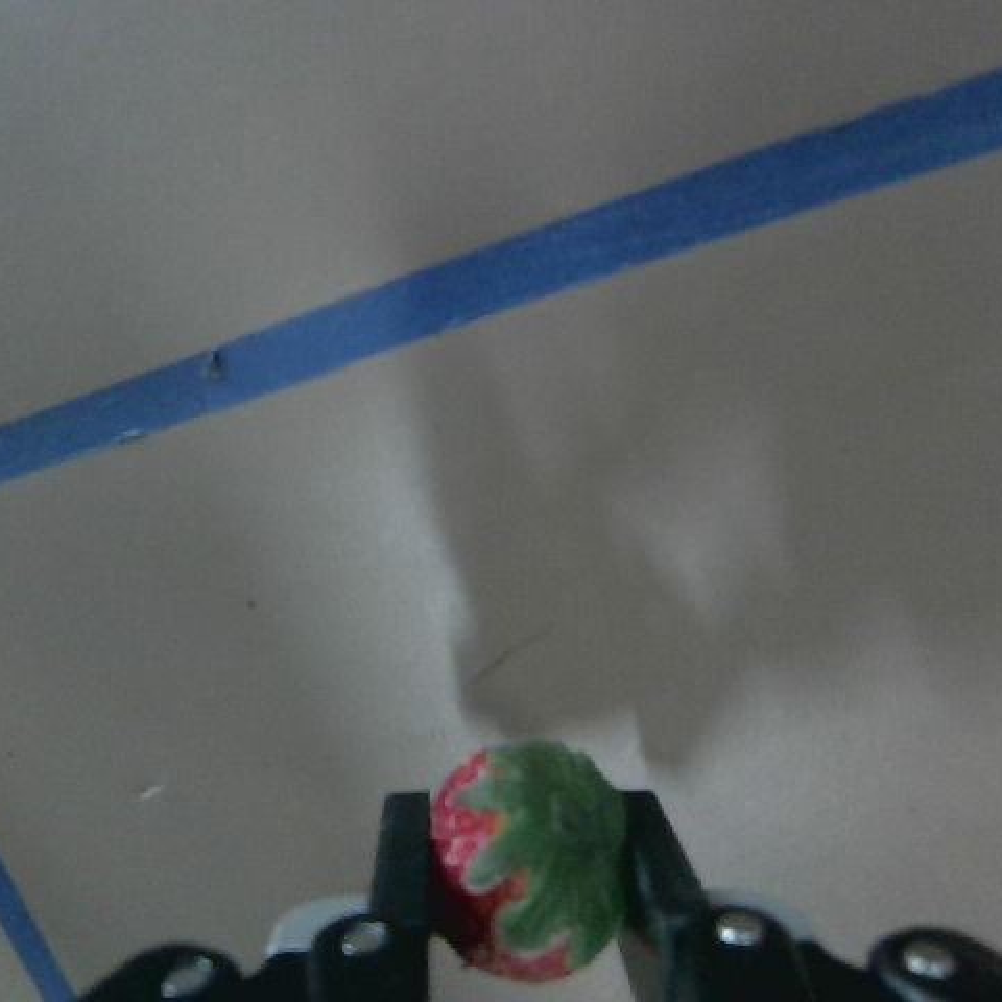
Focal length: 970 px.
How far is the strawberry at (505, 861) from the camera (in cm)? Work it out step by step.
True size ≈ 2.5 cm
Endpoints: (437, 861), (621, 861)
Size in pixels = 621 - 437 = 184 px
Depth = focal length × true size / size in pixels = 970 × 2.5 / 184 = 13.2 cm
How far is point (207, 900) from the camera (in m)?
0.200
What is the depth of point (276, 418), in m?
0.161
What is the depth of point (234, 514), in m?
0.169
